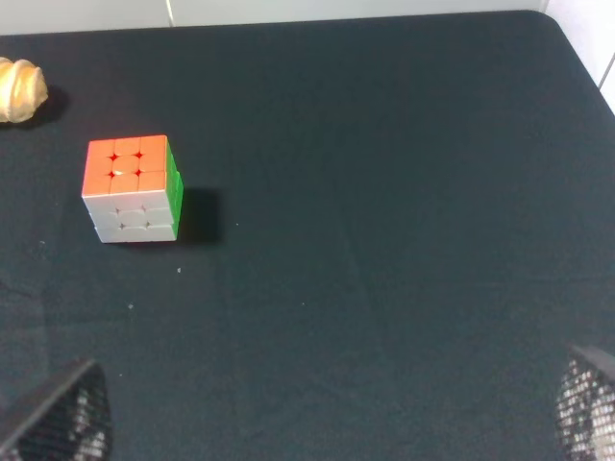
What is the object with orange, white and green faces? It is a solved puzzle cube.
camera to pixel (497,388) distance pls 15.0 in
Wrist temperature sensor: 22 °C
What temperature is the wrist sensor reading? The wrist sensor is reading 22 °C.
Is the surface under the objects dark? Yes, the objects are resting on a dark surface.
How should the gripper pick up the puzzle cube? Grip two opposite sides, gently and squarely.
how far away is the black cloth @ (384,192) from the puzzle cube @ (133,188) 8.0 in
What's the range from the camera to the puzzle cube @ (133,188)? 16.0 in
the depth at the black cloth @ (384,192)? 19.2 in
